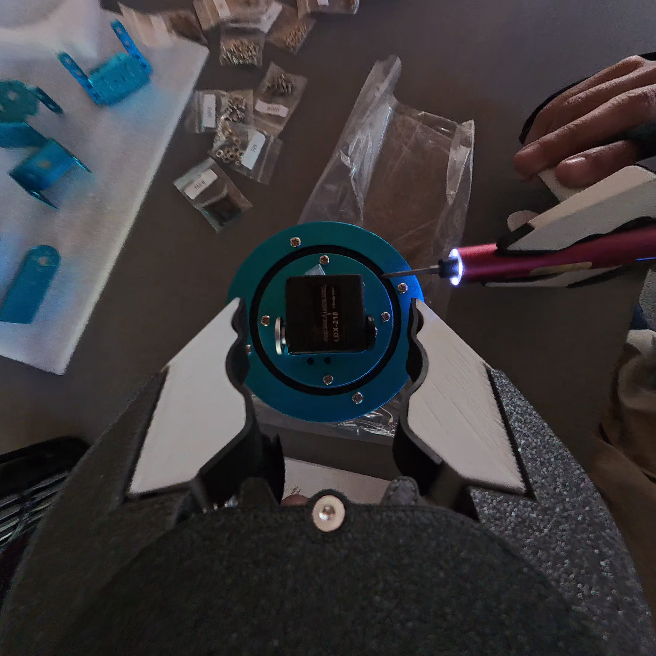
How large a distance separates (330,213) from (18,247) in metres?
0.26

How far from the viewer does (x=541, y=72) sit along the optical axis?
26.8 centimetres

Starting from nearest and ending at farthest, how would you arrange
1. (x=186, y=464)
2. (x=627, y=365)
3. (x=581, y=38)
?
(x=186, y=464)
(x=581, y=38)
(x=627, y=365)

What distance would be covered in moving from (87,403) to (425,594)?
0.29 meters

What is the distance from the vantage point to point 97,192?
0.815 ft

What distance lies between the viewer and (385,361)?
0.563ft

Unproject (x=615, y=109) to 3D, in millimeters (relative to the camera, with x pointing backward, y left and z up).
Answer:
(-142, -146, 111)

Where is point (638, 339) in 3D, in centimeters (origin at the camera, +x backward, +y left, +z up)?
(-37.5, -41.1, -1.3)

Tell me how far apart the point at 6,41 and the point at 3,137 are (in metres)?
0.08

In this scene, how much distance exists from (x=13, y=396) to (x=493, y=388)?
339mm

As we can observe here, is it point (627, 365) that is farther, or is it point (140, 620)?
point (627, 365)

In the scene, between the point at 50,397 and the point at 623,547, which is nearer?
the point at 623,547

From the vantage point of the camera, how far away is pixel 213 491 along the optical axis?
65 mm

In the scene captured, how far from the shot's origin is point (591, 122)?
145mm

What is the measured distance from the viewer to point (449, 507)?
6.6 cm

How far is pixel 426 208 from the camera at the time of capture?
256mm

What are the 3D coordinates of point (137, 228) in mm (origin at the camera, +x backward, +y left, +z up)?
(-250, 163, 87)

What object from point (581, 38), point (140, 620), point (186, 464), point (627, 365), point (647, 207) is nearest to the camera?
point (140, 620)

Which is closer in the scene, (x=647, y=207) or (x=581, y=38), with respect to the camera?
(x=647, y=207)

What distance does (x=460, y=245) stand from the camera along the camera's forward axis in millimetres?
254

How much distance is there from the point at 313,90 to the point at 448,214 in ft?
0.55

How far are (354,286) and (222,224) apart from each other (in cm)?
16.3

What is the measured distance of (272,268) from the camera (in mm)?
176
